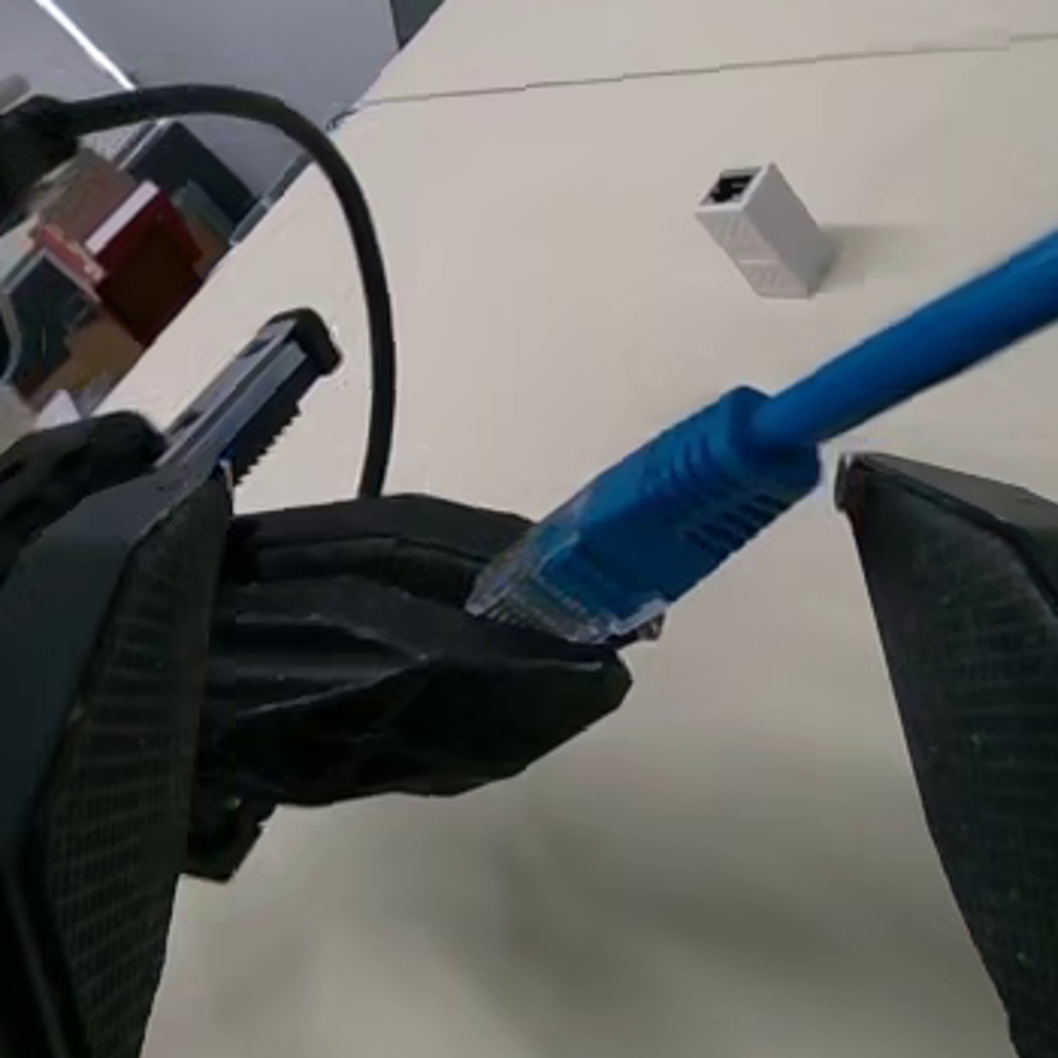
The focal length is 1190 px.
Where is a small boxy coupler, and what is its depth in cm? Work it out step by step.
Location: (766, 234)
Edge pixels: (721, 172), (814, 292)
Apparent size = √((814 - 721)² + (292 - 172)²) = 152 px
Actual size ≈ 4.1 cm
Depth = focal length × actual size / apparent size = 1190 × 4.1 / 152 = 32.1 cm
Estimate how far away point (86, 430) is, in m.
0.187
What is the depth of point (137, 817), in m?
0.073
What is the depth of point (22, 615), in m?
0.071
